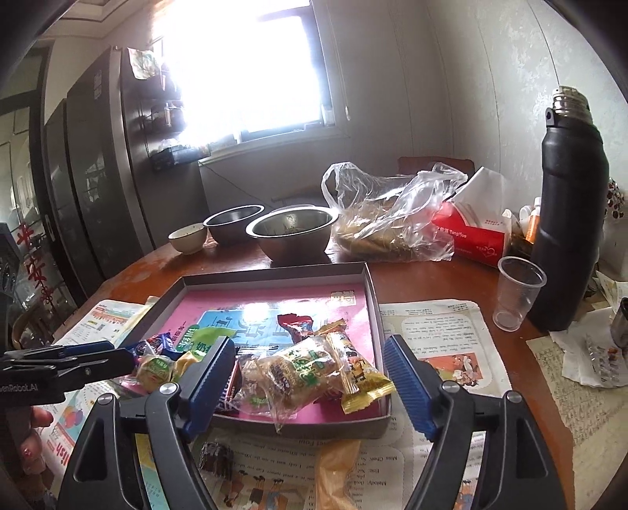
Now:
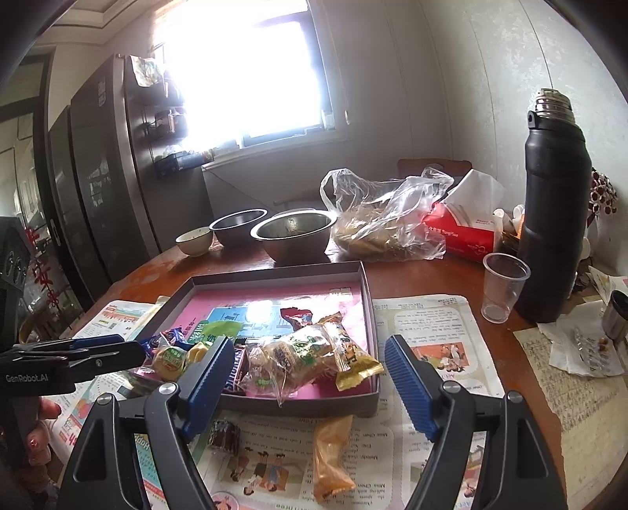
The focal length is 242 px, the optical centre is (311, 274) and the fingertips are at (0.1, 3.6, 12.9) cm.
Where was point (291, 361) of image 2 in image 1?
[290, 382]
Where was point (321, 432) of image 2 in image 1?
[325, 459]
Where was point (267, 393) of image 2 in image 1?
[262, 413]
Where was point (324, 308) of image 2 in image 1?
[325, 314]
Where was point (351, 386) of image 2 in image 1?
[359, 408]
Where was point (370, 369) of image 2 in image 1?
[380, 389]
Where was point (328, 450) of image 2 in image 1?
[333, 479]
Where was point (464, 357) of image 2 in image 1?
[477, 369]
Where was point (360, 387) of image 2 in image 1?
[370, 410]
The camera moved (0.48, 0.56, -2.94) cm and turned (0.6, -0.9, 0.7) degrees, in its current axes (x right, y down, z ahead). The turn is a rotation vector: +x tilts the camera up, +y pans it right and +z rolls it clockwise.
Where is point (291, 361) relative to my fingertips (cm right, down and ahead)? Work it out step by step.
Same point in image 1: (290, 382)
Lens distortion: too large to triangulate
Depth by eye ~ 17.8 cm
Right of the camera ~ -1.6 cm
Down from the camera ~ 6.8 cm
Offset = (right, down, depth) - fingertips = (-1.6, 6.8, 17.8) - (0.1, 3.6, 12.9) = (-1.7, 3.2, 4.9) cm
Would the fingertips close on that exact spot? no
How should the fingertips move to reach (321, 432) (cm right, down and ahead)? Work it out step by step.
Same point in image 1: (325, 459)
Lens distortion: too large to triangulate
Depth by eye ~ 15.5 cm
Right of the camera ~ 0.8 cm
Down from the camera ~ 12.0 cm
Offset = (right, down, depth) - fingertips = (0.8, 12.0, 15.5) - (0.1, 3.6, 12.9) = (0.7, 8.4, 2.6) cm
Would the fingertips close on that exact spot? no
